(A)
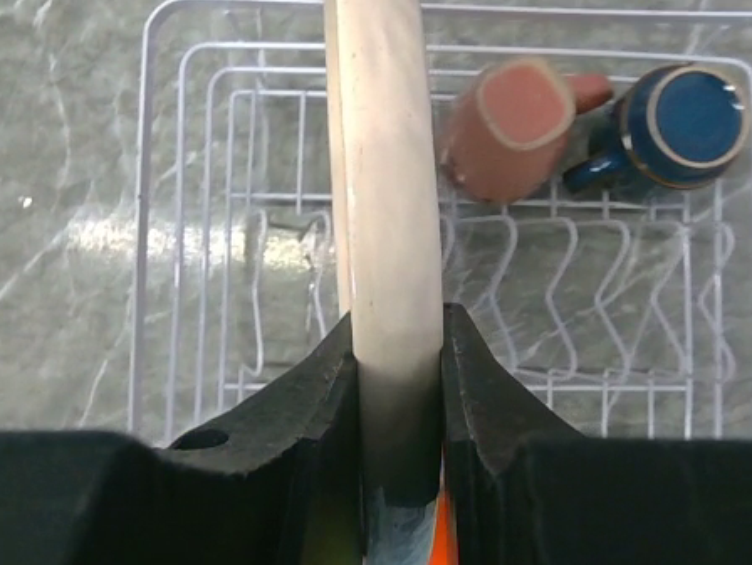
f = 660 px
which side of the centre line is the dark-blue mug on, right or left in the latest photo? Right
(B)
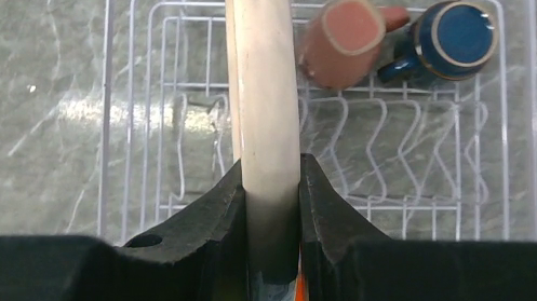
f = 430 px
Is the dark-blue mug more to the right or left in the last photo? Right
